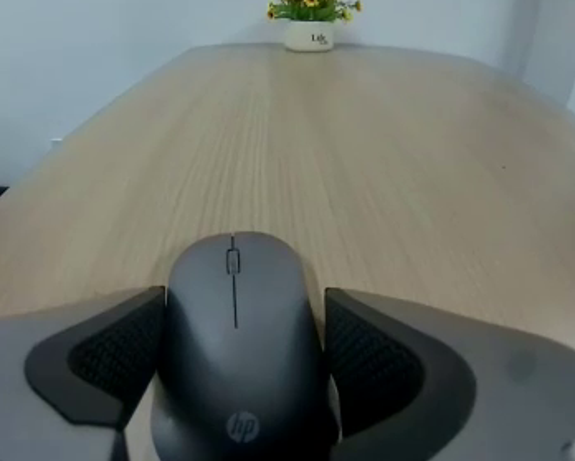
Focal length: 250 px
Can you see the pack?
Nope

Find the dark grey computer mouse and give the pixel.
[240, 364]

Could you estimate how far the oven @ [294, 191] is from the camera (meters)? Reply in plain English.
I'd need a view that shows the oven, and this one doesn't.

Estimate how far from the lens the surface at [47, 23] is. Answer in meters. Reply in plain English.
The depth is 0.448 m.

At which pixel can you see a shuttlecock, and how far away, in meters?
I don't see the shuttlecock anywhere in the frame.

